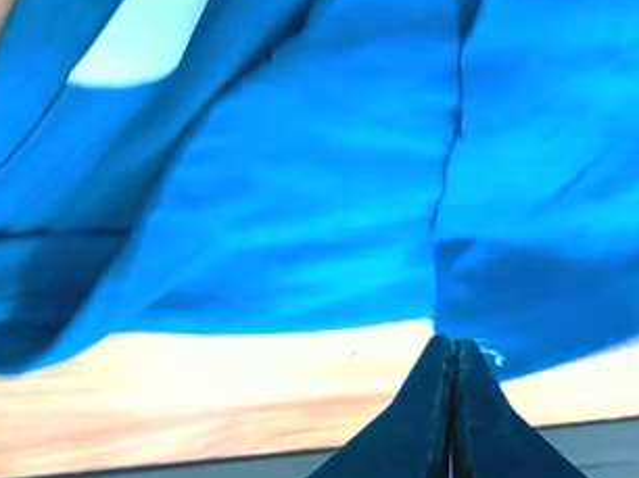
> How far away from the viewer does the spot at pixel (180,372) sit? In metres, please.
The depth is 0.255 metres.
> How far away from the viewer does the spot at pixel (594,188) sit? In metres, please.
The depth is 0.194 metres.
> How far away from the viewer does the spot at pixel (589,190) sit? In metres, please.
The depth is 0.195 metres.
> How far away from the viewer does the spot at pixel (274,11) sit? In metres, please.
The depth is 0.141 metres.
